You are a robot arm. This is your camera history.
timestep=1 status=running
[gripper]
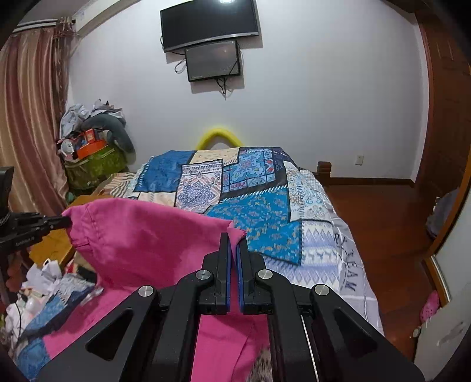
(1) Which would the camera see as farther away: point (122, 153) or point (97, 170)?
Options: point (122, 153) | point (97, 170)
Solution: point (122, 153)
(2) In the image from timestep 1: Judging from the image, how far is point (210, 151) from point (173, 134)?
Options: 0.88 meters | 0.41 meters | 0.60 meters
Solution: 0.88 meters
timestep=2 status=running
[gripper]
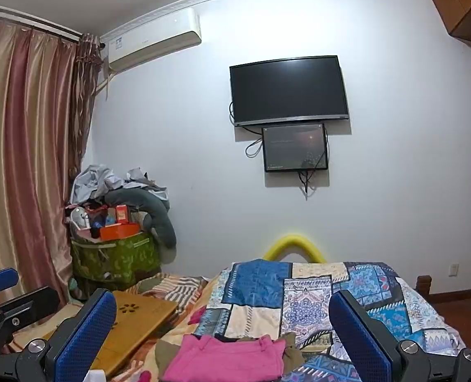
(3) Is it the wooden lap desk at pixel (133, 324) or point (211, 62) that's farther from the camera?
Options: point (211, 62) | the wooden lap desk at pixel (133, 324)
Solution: point (211, 62)
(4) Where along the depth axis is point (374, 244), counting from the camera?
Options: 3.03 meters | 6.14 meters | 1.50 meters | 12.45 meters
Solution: 1.50 meters
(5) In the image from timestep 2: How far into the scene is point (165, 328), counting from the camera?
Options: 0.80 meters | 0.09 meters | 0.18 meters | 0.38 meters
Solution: 0.80 meters
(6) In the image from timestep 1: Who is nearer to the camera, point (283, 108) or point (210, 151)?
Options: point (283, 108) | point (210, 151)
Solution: point (210, 151)
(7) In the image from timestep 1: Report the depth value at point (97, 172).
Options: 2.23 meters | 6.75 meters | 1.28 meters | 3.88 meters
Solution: 1.28 meters
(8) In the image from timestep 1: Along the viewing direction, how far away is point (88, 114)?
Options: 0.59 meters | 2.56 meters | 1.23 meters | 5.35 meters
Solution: 1.23 meters
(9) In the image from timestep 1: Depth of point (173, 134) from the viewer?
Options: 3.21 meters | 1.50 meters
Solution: 1.50 meters
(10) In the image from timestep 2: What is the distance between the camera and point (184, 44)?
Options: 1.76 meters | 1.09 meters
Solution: 1.76 meters
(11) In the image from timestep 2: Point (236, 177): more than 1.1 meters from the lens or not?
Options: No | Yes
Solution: Yes
